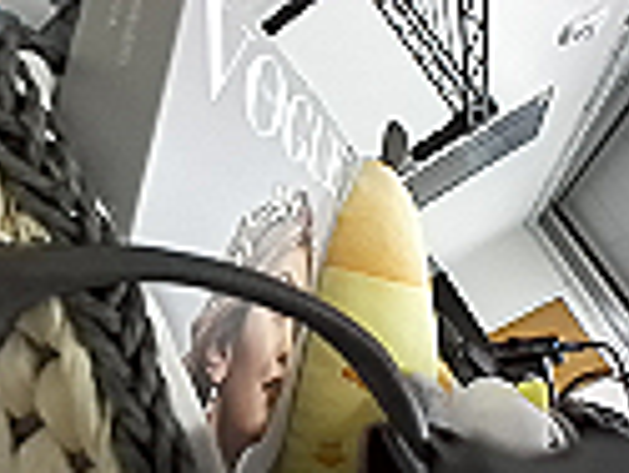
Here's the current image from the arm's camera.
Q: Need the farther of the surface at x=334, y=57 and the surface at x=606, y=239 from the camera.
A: The surface at x=606, y=239
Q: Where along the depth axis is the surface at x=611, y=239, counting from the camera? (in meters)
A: 3.30 m
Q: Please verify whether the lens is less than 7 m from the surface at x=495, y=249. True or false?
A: True
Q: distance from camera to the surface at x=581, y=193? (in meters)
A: 3.34 m
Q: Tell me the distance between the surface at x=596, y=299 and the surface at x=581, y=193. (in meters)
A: 0.88 m
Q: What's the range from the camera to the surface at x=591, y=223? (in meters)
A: 3.45 m
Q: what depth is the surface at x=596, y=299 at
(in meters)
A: 3.54 m
